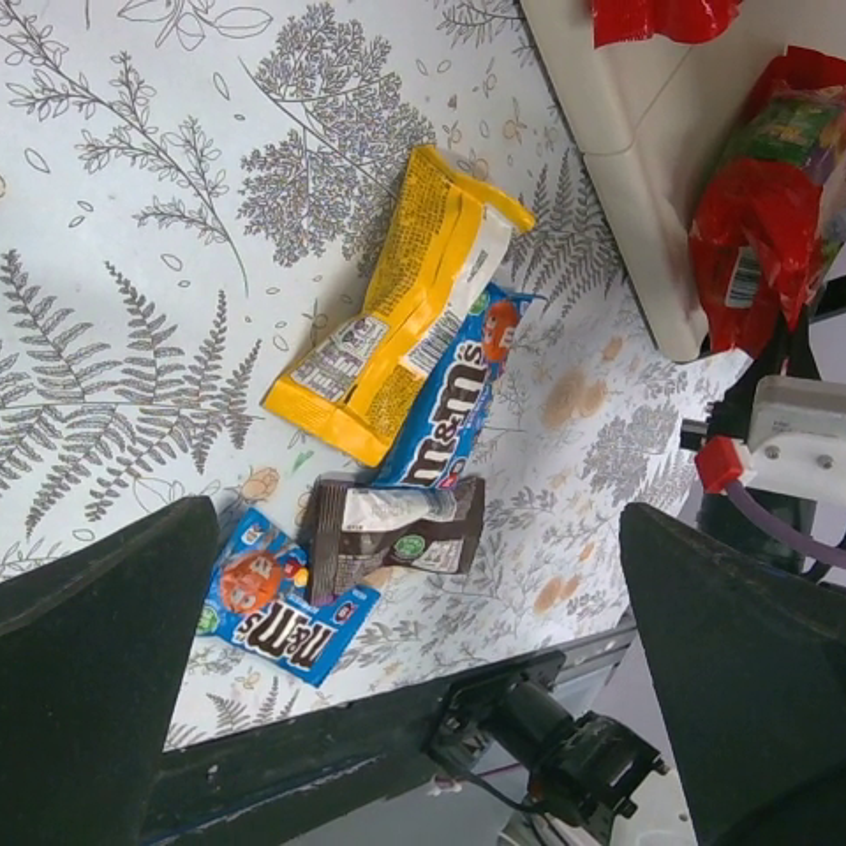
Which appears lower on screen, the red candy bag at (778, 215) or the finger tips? the finger tips
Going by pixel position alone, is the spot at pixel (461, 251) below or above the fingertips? above
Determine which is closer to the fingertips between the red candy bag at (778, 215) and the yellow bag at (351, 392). yellow bag
